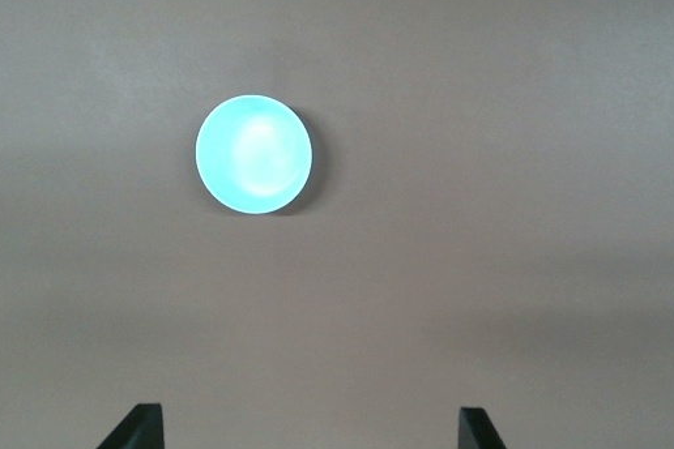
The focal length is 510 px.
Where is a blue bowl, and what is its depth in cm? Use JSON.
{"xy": [254, 154], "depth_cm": 54.7}
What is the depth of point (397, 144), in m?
0.545
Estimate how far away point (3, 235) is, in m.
0.589
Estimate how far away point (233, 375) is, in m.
0.604
